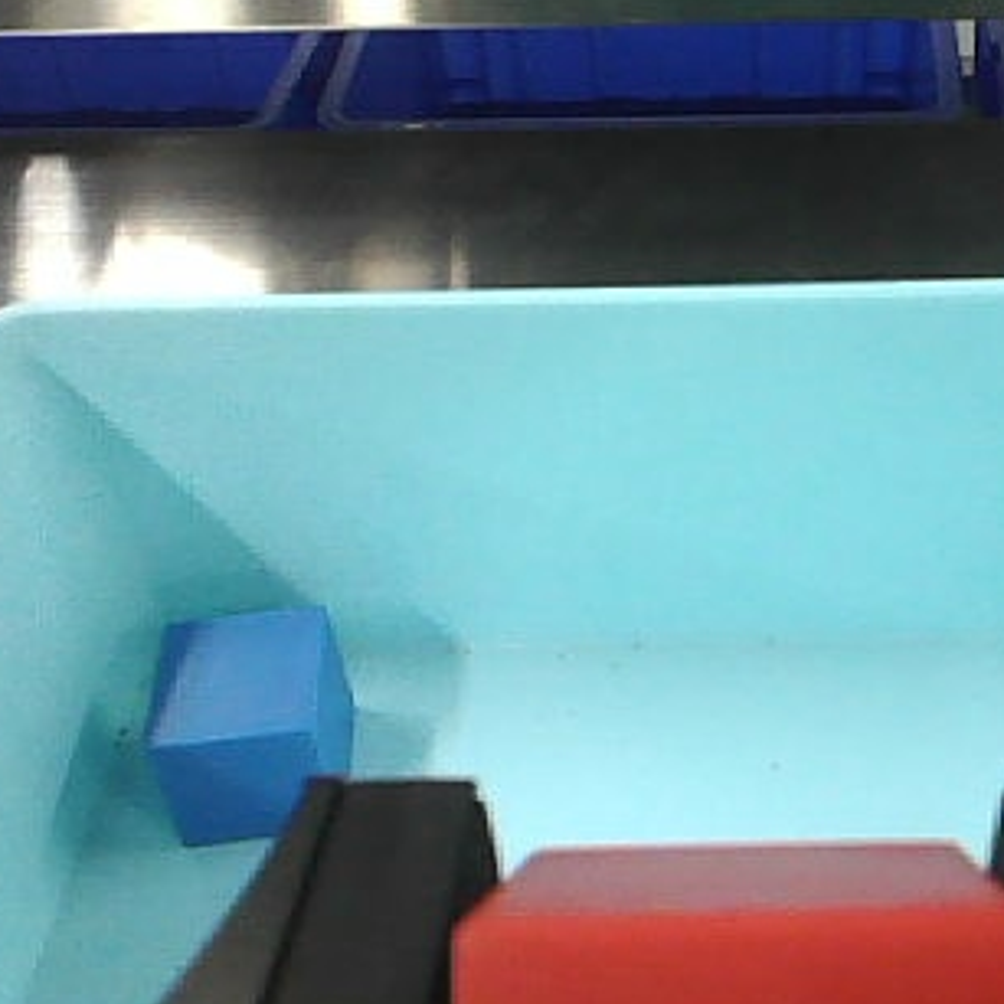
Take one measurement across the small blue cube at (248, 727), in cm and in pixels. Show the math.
Physical span ≈ 4.7 cm
Endpoints: (234, 617), (262, 837)
Span in the image = √((262 - 234)² + (837 - 617)²) = 222 px
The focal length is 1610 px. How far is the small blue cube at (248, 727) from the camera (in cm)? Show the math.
Depth = focal length × physical span / span in the image = 1610 × 4.7 / 222 = 34.1 cm
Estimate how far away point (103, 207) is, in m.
0.54
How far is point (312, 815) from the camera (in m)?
0.10
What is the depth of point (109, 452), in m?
0.35
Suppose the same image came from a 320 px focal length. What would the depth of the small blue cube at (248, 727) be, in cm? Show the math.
Depth = focal length × physical span / span in the image = 320 × 4.7 / 222 = 6.8 cm
